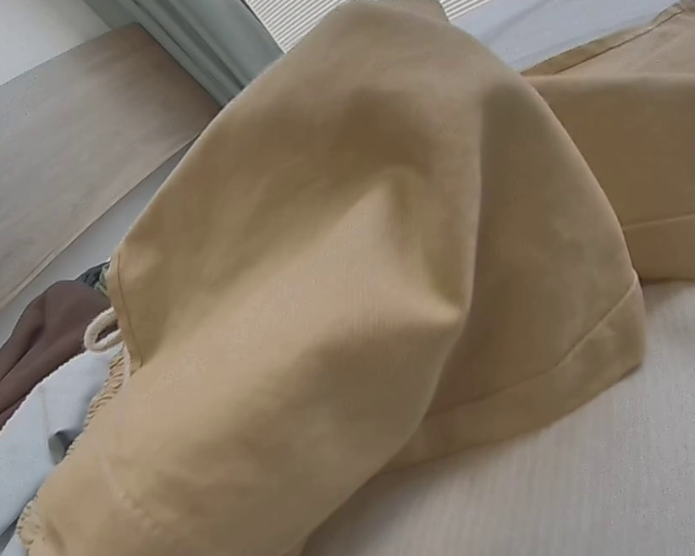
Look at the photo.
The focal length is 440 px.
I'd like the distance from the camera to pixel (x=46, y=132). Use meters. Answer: 0.838 meters
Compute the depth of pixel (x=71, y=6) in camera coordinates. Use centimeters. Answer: 102.5 centimeters
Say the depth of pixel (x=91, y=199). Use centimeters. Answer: 87.4 centimeters
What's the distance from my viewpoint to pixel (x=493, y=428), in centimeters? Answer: 11.1 centimeters
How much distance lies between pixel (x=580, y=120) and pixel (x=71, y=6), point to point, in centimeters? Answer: 143.4 centimeters
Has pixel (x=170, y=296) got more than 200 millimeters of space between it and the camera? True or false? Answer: false
